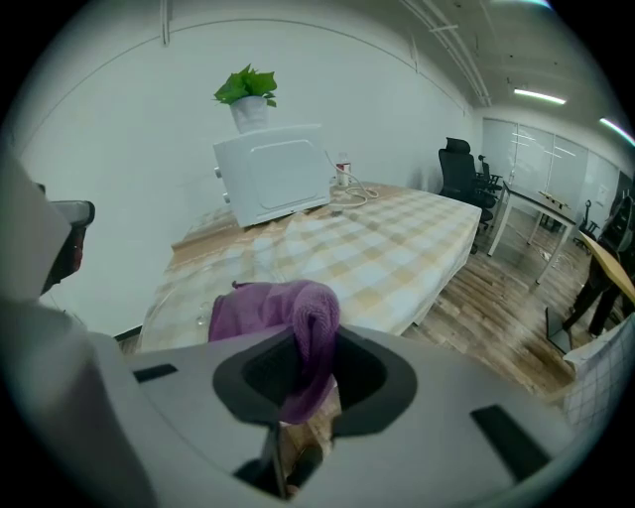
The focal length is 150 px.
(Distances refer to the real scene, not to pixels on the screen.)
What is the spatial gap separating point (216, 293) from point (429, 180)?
3.004 metres

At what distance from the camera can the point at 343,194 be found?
24.46 inches

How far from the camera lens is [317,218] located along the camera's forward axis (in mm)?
424

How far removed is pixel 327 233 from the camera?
0.342 meters

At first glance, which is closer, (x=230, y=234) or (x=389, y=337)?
(x=389, y=337)

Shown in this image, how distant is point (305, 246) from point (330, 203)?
0.876 feet

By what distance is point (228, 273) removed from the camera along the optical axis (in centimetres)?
26.2

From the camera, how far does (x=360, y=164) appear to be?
4.371 feet

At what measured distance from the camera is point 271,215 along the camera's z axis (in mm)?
427

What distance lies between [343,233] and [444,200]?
0.490 meters

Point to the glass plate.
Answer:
[183, 289]

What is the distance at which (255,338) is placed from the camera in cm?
7.7

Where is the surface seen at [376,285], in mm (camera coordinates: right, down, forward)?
(85, 48, 202)

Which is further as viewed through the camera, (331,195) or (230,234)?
(331,195)

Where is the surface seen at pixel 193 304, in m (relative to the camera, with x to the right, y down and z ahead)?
(-0.207, 0.089, 0.202)

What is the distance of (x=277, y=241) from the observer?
1.092ft

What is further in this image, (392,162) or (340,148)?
(392,162)

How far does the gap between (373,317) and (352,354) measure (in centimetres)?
10.3
